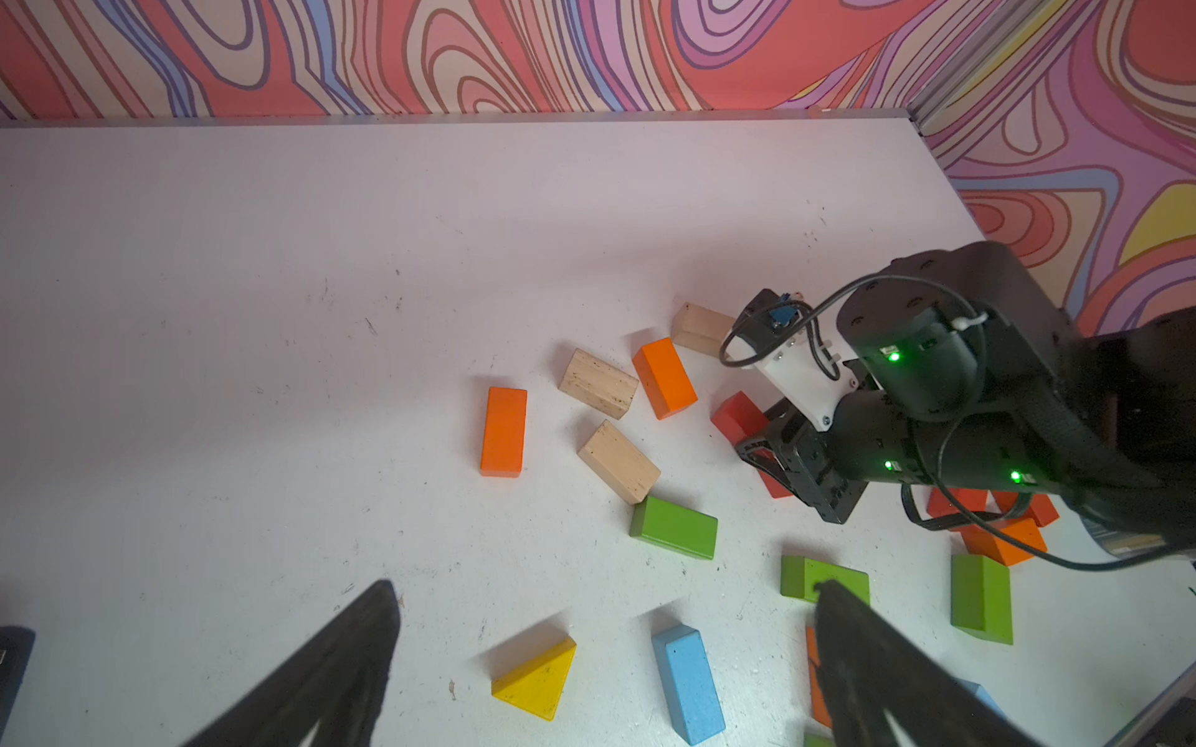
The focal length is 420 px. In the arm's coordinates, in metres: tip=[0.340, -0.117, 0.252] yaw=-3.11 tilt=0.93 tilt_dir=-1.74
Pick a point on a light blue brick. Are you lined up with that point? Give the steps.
Light blue brick: pixel (695, 711)
Where the gripper would land if lowered straight down: (517, 582)
Offset right in the picture ≈ 0.121 m
Offset up in the picture ≈ -0.074 m
Picture right, in the arm's axes = (cos(yaw), sin(yaw)) = (cos(-3.11), sin(-3.11)) = (-1.000, -0.032)
Picture up, in the arm's axes = (-sin(yaw), cos(yaw)) = (0.032, -1.000)
Move = offset right × picture right + offset up × picture up = 0.121 × (-1.000, -0.032) + (-0.074) × (0.032, -1.000) = (-0.123, 0.070) m
Goal = tip + move = (0.340, -0.117) + (-0.123, 0.070) = (0.217, -0.047) m
Distance to move = √((-0.123)² + 0.070²) = 0.142 m
Lined up (within 0.02 m)? 0.142 ≥ 0.02, so no
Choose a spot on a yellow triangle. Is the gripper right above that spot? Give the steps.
Yellow triangle: pixel (529, 688)
Where the gripper would land if lowered straight down: (517, 582)
Offset right in the picture ≈ 0.010 m
Offset up in the picture ≈ -0.056 m
Picture right, in the arm's axes = (cos(yaw), sin(yaw)) = (cos(-3.11), sin(-3.11)) = (-1.000, -0.032)
Picture up, in the arm's axes = (-sin(yaw), cos(yaw)) = (0.032, -1.000)
Move = offset right × picture right + offset up × picture up = 0.010 × (-1.000, -0.032) + (-0.056) × (0.032, -1.000) = (-0.012, 0.056) m
Goal = tip + move = (0.340, -0.117) + (-0.012, 0.056) = (0.328, -0.061) m
Distance to move = √((-0.012)² + 0.056²) = 0.057 m
Lined up (within 0.02 m)? 0.057 ≥ 0.02, so no
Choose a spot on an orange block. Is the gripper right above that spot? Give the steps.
Orange block: pixel (508, 400)
Where the gripper would land if lowered straight down: (517, 582)
Offset right in the picture ≈ -0.018 m
Offset up in the picture ≈ 0.119 m
Picture right, in the arm's axes = (cos(yaw), sin(yaw)) = (cos(-3.11), sin(-3.11)) = (-1.000, -0.032)
Picture up, in the arm's axes = (-sin(yaw), cos(yaw)) = (0.032, -1.000)
Move = offset right × picture right + offset up × picture up = -0.018 × (-1.000, -0.032) + 0.119 × (0.032, -1.000) = (0.022, -0.118) m
Goal = tip + move = (0.340, -0.117) + (0.022, -0.118) = (0.362, -0.235) m
Distance to move = √(0.022² + (-0.118)²) = 0.120 m
Lined up (within 0.02 m)? 0.120 ≥ 0.02, so no
